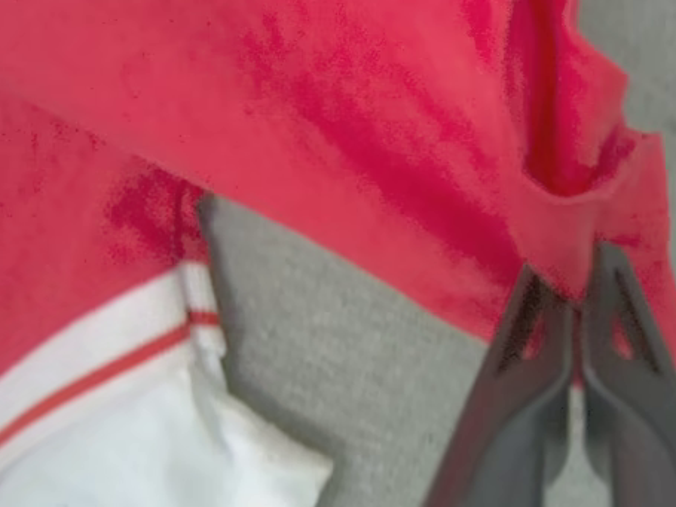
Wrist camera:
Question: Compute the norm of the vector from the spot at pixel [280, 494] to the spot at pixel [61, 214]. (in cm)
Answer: 8 cm.

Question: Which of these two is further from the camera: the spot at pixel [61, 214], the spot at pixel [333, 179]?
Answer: The spot at pixel [61, 214].

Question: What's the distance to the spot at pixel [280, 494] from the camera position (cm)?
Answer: 18 cm.

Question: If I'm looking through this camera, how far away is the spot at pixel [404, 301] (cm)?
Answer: 17 cm.

